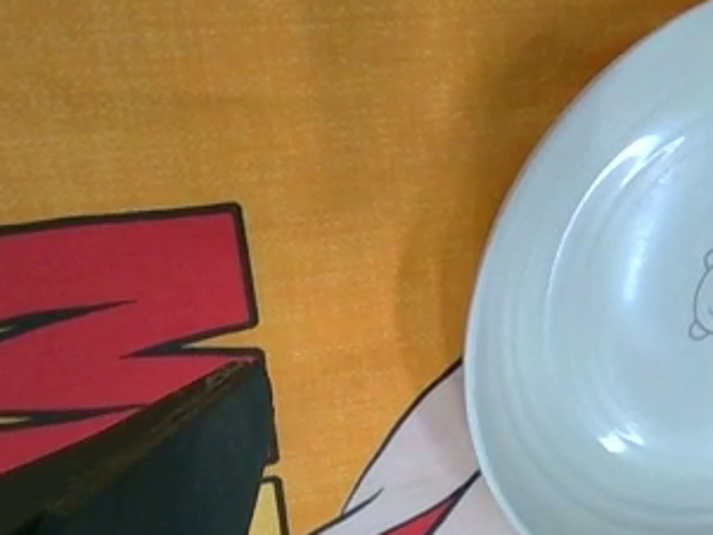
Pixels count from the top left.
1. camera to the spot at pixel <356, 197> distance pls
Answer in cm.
24.0 cm
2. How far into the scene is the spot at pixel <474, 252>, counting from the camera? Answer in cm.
25.0 cm
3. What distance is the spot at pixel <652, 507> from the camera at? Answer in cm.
29.3 cm
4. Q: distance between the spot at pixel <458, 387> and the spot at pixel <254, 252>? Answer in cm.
7.1 cm
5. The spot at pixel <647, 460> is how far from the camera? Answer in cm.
28.5 cm
